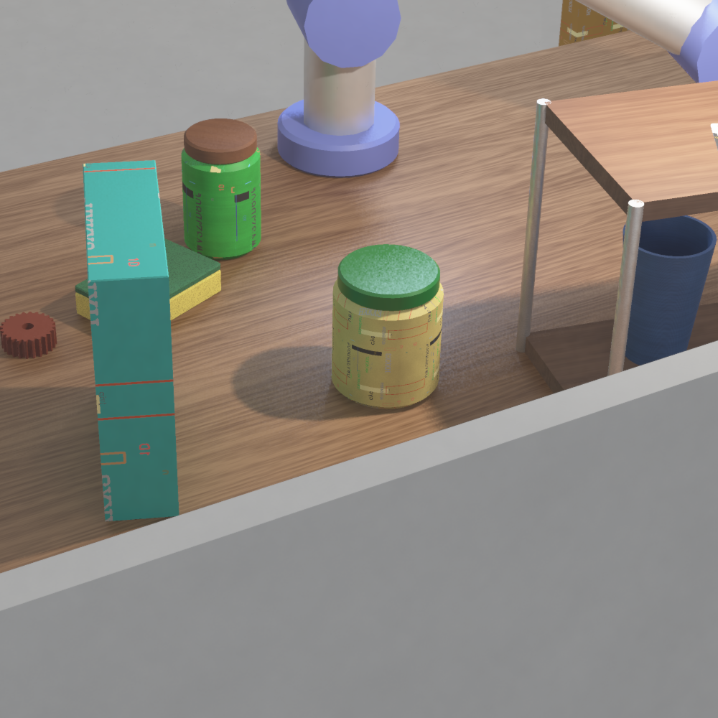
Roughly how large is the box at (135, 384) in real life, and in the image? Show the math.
Physical size ~ 26.1 cm
Opposite edges: (119, 161), (145, 517)
Size in the image = sqrt((145 - 119)**2 + (517 - 161)**2) = 357 px
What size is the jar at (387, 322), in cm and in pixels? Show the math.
Physical size ~ 13.0 cm
Opposite edges: (386, 409), (388, 244)
Size in the image = sqrt((388 - 386)**2 + (409 - 244)**2) = 165 px
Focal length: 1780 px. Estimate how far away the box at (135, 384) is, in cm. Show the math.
Distance from the camera = focal length * physical size / size in the image = 1780 * 26.1 / 357 = 130.1 cm
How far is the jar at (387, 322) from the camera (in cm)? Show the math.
Distance from the camera = focal length * physical size / size in the image = 1780 * 13.0 / 165 = 140.2 cm
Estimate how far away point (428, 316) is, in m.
1.374
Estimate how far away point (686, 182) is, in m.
1.261
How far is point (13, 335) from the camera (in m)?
1.459
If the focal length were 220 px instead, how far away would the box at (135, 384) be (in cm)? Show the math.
Distance from the camera = focal length * physical size / size in the image = 220 * 26.1 / 357 = 16.1 cm
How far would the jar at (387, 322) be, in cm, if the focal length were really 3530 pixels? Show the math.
Distance from the camera = focal length * physical size / size in the image = 3530 * 13.0 / 165 = 278.1 cm
